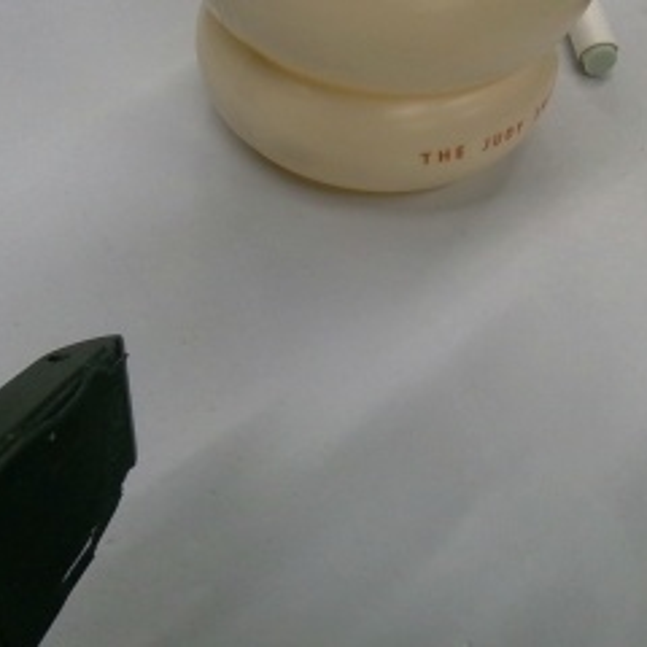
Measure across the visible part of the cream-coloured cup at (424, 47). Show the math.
Real span ~ 6.9 cm
Opposite edges: (252, 47), (553, 47)
Span in the image = 553 - 252 = 301 px
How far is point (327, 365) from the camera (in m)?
0.140
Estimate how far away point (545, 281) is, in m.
0.156
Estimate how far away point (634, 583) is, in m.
0.119
